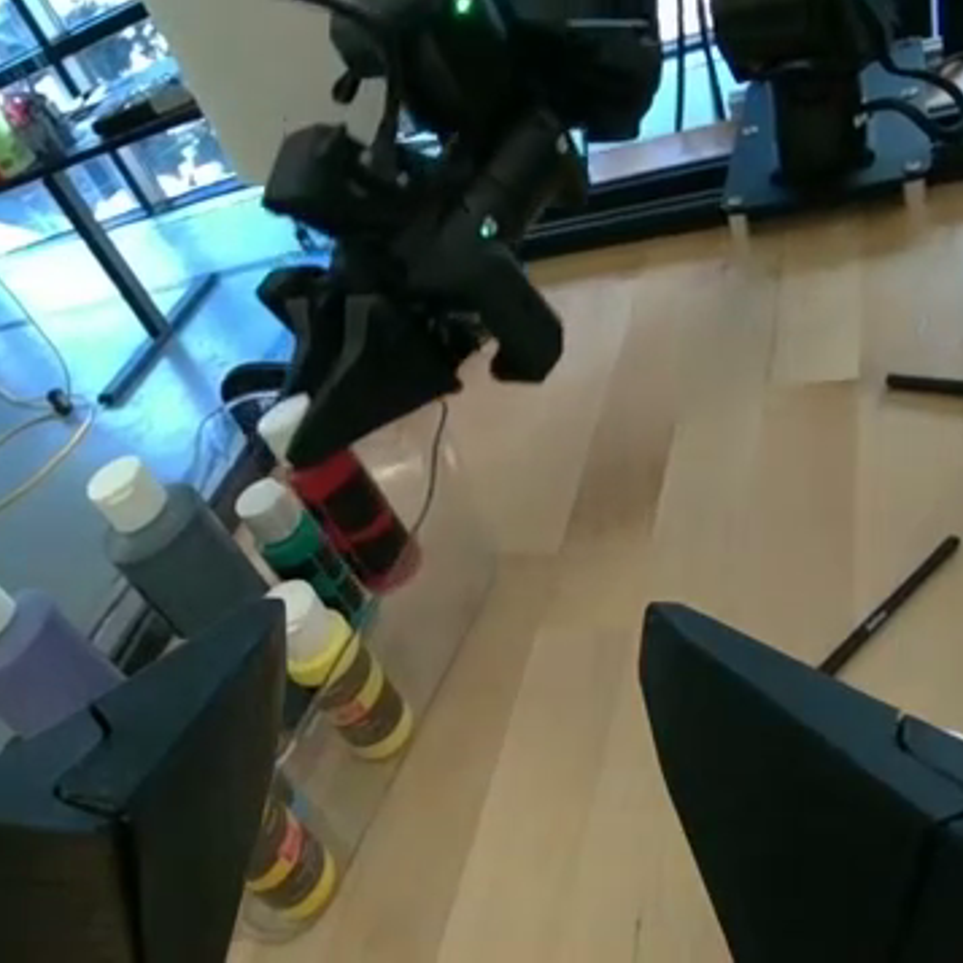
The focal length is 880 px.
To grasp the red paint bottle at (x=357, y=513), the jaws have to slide left.
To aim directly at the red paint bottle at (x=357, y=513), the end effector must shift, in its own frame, down.
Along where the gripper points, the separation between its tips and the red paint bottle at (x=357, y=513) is 10.8in.
